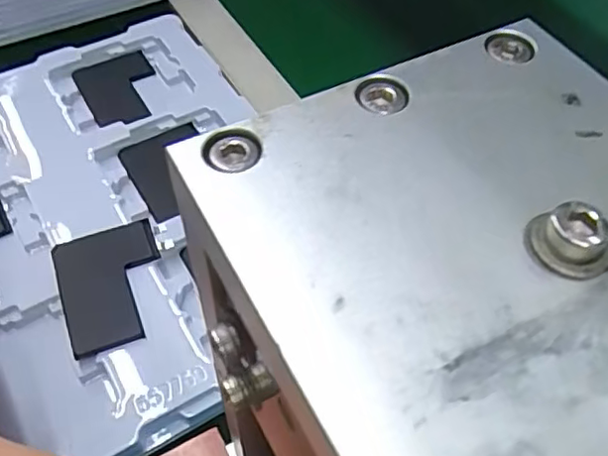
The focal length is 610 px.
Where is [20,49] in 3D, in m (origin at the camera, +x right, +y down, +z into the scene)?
(-0.246, -0.155, 0.527)

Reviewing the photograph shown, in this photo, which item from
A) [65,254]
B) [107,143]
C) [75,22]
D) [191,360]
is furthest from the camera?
[75,22]

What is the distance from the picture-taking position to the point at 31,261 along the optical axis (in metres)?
0.374

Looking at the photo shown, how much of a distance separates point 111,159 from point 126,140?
0.018 m

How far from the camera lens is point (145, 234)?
36.6 centimetres

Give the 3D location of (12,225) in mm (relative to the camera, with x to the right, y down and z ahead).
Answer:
(-188, -2, 392)

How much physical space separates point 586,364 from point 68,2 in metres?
0.544

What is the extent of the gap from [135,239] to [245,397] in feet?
0.802

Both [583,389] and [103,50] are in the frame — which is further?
[103,50]

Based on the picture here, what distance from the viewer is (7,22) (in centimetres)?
50.8

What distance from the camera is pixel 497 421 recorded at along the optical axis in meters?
0.074

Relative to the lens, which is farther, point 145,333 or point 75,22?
point 75,22

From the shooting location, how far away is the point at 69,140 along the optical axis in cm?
43.1

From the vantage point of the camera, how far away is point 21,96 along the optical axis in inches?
17.64

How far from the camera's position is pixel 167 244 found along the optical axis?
0.366m

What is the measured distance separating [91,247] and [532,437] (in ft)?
1.077

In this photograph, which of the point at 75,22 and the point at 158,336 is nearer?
the point at 158,336

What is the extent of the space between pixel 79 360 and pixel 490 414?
289 mm

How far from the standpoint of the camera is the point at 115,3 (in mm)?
543

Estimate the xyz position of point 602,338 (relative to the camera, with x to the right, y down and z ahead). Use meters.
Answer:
(0.040, 0.015, 0.081)

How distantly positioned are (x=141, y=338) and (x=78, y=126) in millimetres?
187

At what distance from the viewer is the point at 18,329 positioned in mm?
344

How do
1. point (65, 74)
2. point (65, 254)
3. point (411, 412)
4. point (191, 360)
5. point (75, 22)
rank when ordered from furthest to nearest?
point (75, 22) > point (65, 74) > point (65, 254) > point (191, 360) > point (411, 412)
